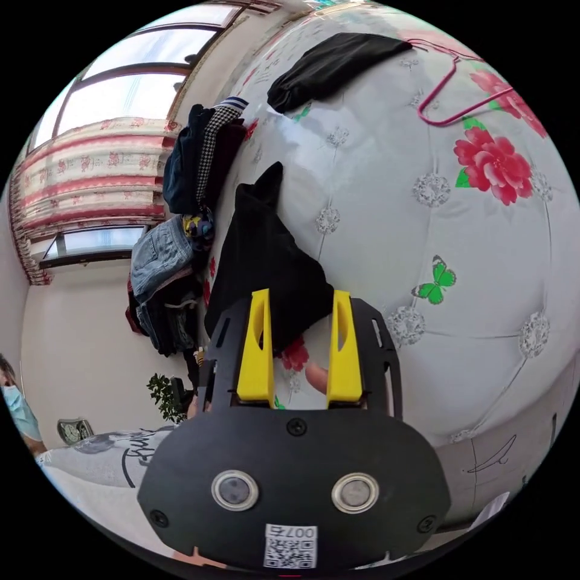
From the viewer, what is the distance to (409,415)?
0.451 ft

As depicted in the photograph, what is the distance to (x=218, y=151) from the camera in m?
0.467

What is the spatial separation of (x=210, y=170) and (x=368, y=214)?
2.172 ft

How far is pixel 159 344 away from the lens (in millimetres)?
1010

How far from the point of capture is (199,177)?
0.494 meters

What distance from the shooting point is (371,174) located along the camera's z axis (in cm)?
16.4

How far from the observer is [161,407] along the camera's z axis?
107.0cm

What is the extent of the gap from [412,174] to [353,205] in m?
0.084

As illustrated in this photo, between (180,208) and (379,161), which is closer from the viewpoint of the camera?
(379,161)

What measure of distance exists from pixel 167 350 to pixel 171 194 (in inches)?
43.74

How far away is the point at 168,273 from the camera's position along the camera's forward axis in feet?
2.300

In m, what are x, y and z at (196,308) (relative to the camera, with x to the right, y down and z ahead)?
(-0.684, 0.097, 1.131)

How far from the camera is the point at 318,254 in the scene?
0.788ft

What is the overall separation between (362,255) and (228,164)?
0.668 meters

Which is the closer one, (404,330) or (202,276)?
(404,330)

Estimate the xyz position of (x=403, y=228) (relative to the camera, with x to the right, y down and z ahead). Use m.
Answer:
(0.121, -0.070, 0.147)

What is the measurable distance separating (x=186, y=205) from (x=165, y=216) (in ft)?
5.849

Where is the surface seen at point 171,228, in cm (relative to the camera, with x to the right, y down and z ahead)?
(-61.2, -34.8, 71.3)

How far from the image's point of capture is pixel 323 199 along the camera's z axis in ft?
0.736

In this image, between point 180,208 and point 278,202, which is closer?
point 278,202

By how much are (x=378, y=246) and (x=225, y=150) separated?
26.36 inches

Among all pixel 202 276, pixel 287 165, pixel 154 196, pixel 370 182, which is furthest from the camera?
pixel 154 196

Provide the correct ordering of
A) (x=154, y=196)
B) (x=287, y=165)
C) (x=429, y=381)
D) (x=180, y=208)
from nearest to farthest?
(x=429, y=381), (x=287, y=165), (x=180, y=208), (x=154, y=196)
